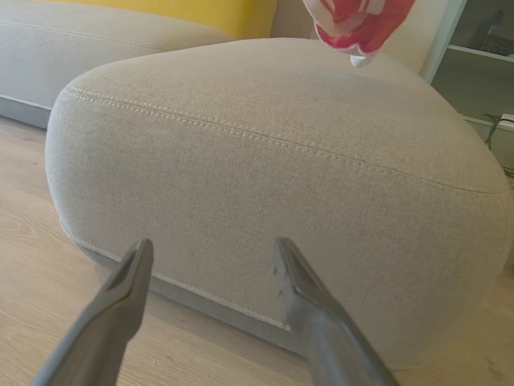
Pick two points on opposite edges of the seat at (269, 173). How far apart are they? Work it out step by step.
Physical size: about 51.6 cm
Endpoints: (68, 85), (498, 273)
Apparent size = sqrt((498 - 68)^2 + (273 - 85)^2) = 469 px
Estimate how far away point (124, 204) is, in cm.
38.3
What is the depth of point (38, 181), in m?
0.795
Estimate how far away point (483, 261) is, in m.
0.275
